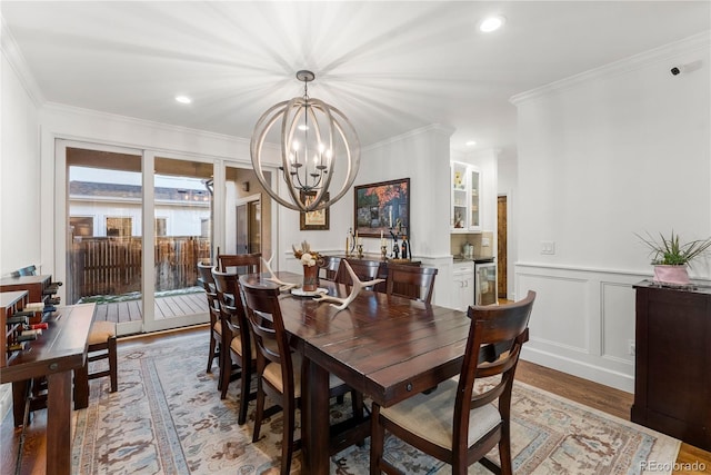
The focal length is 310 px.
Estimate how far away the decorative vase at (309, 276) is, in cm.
242.2
